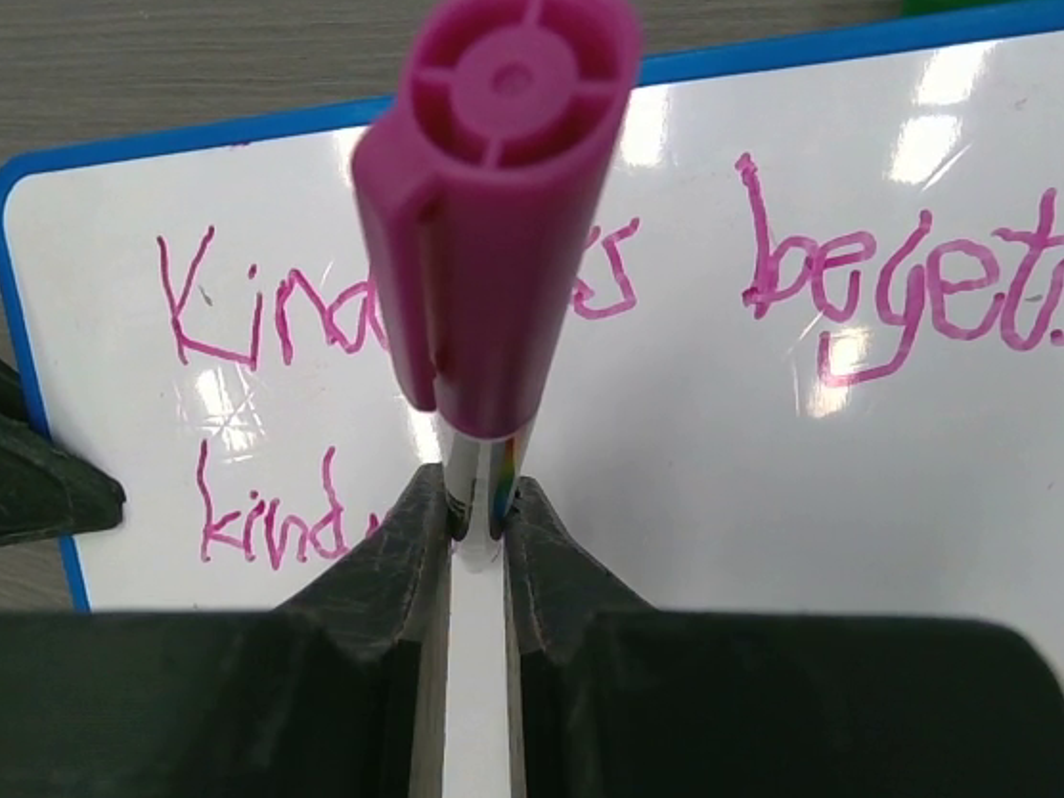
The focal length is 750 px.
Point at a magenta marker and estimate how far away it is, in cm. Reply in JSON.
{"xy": [479, 173], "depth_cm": 4.5}
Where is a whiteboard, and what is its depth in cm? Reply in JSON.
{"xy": [823, 397], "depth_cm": 16.0}
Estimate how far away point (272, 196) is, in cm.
18.6
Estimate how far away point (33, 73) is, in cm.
46.4
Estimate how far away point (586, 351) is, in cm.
17.3
